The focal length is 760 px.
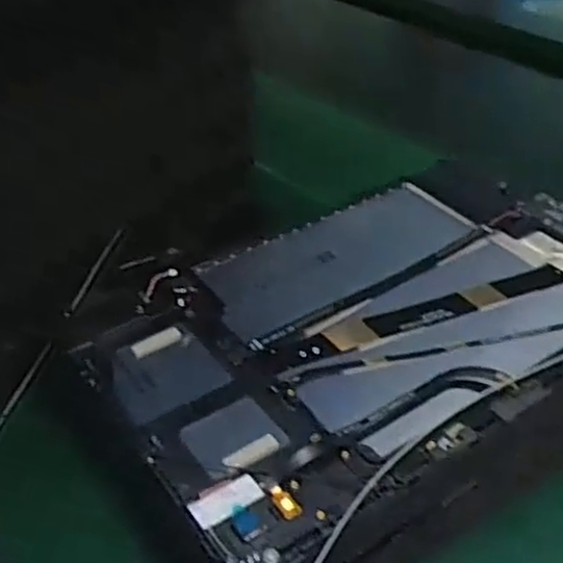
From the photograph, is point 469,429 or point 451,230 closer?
point 469,429

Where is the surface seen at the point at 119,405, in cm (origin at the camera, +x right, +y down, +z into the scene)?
(-6.0, 4.6, 28.2)

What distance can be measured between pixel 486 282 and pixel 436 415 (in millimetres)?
85

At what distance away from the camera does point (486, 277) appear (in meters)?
0.334

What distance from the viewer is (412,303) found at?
12.70 inches

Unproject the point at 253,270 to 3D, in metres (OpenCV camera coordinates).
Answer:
(-0.012, -0.005, 0.339)

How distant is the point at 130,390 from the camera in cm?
28.5

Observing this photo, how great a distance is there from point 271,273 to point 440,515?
12.6 cm

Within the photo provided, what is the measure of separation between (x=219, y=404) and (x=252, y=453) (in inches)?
1.13

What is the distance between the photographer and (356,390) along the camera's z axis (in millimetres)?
284

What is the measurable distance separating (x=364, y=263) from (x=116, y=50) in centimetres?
16.1

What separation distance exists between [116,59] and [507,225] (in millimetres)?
205

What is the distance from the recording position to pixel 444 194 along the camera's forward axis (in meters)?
0.386

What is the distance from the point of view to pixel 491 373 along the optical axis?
28.6 centimetres

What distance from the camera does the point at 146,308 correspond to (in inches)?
12.62

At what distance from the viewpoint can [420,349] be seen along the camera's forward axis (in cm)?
30.1

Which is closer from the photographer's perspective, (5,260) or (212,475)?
(212,475)

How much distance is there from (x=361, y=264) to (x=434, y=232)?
4.3 cm

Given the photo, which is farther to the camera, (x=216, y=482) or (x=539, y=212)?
(x=539, y=212)

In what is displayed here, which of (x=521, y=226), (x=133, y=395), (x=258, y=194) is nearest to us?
(x=133, y=395)

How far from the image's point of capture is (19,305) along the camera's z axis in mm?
350

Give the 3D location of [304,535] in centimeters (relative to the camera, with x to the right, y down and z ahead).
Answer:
(0.7, 8.0, 23.4)

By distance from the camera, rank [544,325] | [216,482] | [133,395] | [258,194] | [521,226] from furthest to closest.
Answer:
[258,194] > [521,226] > [544,325] > [133,395] > [216,482]
